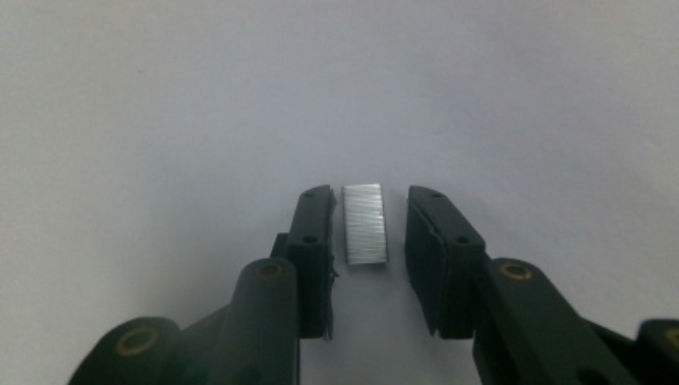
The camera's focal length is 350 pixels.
* **estimated width of the staple strip (centimeters):** 1.3
* **length of the staple strip (centimeters):** 2.6
* **the staple strip distance from viewpoint (centimeters):** 11.3
